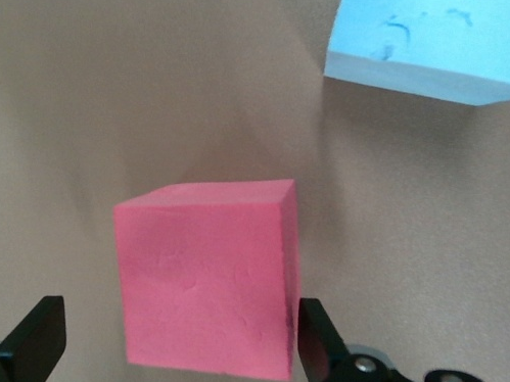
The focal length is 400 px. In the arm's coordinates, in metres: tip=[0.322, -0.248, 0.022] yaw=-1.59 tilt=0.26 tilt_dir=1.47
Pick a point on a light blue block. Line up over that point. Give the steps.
Light blue block: at (433, 17)
Going straight down, the gripper lands at: (181, 320)
Offset right in the picture: about 0.084 m
Offset up in the picture: about 0.106 m
Picture right, in the arm's axes = (cos(yaw), sin(yaw)) = (cos(-1.59), sin(-1.59)) = (-0.019, -1.000)
Picture up, in the arm's axes = (-sin(yaw), cos(yaw)) = (1.000, -0.019)
Move = offset right * picture right + offset up * picture up = 0.084 * (-0.019, -1.000) + 0.106 * (1.000, -0.019) = (0.104, -0.086) m
Target = tip + move = (0.322, -0.248) + (0.104, -0.086) = (0.426, -0.334) m
Distance to move = sqrt(0.104^2 + (-0.086)^2) = 0.135 m
Lined up to begin with (within 0.02 m)? 0.135 >= 0.02, so no
